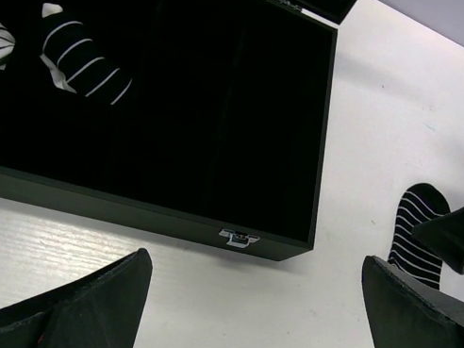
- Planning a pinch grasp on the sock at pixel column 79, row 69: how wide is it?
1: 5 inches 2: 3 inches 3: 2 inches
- 3
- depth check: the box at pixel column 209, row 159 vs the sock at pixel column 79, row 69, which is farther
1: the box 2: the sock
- 1
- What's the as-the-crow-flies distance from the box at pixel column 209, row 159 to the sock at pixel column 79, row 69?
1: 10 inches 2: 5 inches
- 2
